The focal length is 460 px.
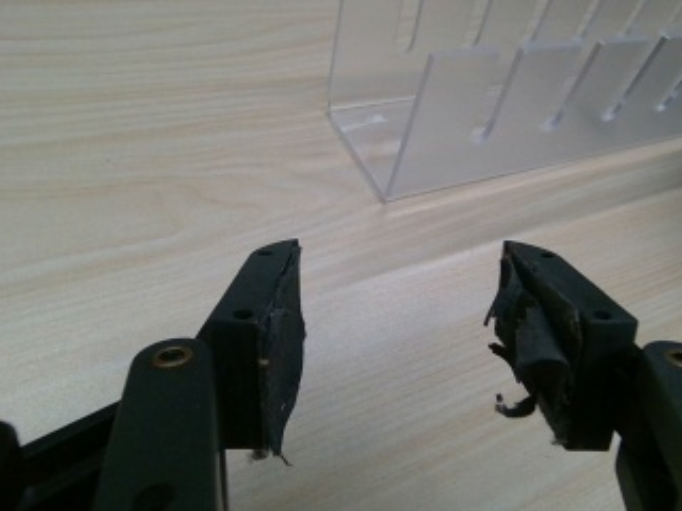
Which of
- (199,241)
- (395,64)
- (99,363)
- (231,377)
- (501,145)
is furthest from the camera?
(395,64)

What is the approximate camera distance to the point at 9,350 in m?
0.140

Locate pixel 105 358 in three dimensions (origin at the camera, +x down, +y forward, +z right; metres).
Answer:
(0.031, 0.142, -0.071)

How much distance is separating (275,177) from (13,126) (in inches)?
4.25

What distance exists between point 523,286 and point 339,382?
2.93 inches

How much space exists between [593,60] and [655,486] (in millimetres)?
163

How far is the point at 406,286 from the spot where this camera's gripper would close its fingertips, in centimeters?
6.2

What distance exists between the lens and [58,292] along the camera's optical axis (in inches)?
6.02

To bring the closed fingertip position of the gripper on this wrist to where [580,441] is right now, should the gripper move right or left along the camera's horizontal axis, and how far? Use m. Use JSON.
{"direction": "right", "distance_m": 0.026}

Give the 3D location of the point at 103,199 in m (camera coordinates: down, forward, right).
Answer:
(-0.021, 0.178, -0.090)

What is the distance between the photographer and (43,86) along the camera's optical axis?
21.2 centimetres

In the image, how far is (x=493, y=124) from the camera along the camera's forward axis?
18.2 cm

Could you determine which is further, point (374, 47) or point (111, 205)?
point (374, 47)

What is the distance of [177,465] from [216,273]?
0.119 m

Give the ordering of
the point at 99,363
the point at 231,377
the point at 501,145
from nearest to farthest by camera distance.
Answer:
the point at 231,377, the point at 99,363, the point at 501,145

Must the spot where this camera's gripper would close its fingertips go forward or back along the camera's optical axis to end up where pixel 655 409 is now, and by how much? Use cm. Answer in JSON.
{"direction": "back", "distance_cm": 5.2}

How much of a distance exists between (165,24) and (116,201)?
0.133 meters

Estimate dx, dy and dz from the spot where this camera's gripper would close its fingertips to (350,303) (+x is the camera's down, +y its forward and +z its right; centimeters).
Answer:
(1.0, 5.3, -1.1)

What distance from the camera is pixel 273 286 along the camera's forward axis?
8.5 centimetres

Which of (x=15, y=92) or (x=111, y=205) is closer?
(x=111, y=205)

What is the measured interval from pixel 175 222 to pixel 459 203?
11.9cm

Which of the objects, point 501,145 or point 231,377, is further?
point 501,145

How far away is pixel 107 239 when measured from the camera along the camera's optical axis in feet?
0.550

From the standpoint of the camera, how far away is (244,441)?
7.8cm

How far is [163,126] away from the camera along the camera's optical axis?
0.680 ft

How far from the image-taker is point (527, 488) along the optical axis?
0.444 feet

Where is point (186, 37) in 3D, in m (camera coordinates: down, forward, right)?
(-0.118, 0.252, -0.083)
